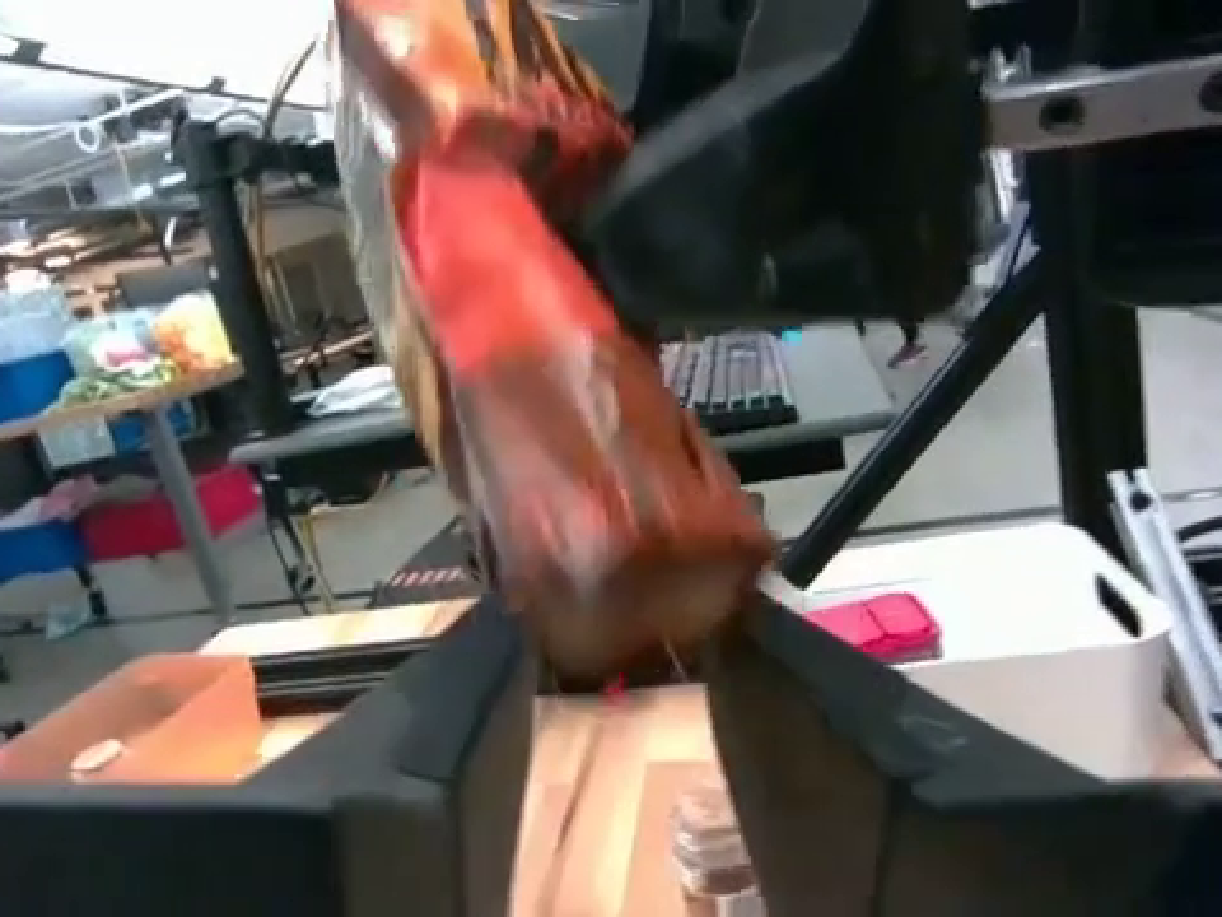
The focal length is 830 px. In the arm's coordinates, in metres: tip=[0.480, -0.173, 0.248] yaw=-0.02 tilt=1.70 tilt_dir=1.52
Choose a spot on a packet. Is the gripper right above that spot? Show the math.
Packet: at (482, 141)
Where the gripper would land: (621, 610)
Offset right in the picture ≈ -0.006 m
Offset up in the picture ≈ -0.004 m
Picture right, in the arm's axes = (cos(yaw), sin(yaw)) = (cos(-0.02), sin(-0.02)) = (1.000, -0.020)
Picture up, in the arm's axes = (-sin(yaw), cos(yaw)) = (0.020, 1.000)
Move = offset right * picture right + offset up * picture up = -0.006 * (1.000, -0.020) + (-0.004) * (0.020, 1.000) = (-0.006, -0.004) m
Goal = tip + move = (0.480, -0.173) + (-0.006, -0.004) = (0.474, -0.177) m
Distance to move = sqrt((-0.006)^2 + (-0.004)^2) = 0.007 m
Lined up (within 0.02 m)? 0.007 < 0.02, so yes
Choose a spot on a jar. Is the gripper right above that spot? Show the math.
Jar: at (709, 849)
Where the gripper would land: (621, 610)
Offset right in the picture ≈ 0.023 m
Offset up in the picture ≈ 0.202 m, ignoring height (the point only appears below the landing spot because of the viewpoint)
Picture right, in the arm's axes = (cos(yaw), sin(yaw)) = (cos(-0.02), sin(-0.02)) = (1.000, -0.020)
Picture up, in the arm's axes = (-sin(yaw), cos(yaw)) = (0.020, 1.000)
Move = offset right * picture right + offset up * picture up = 0.023 * (1.000, -0.020) + 0.202 * (0.020, 1.000) = (0.027, 0.202) m
Goal = tip + move = (0.480, -0.173) + (0.027, 0.202) = (0.507, 0.029) m
Distance to move = sqrt(0.027^2 + 0.202^2) = 0.204 m
Lined up (within 0.02 m)? 0.204 >= 0.02, so no
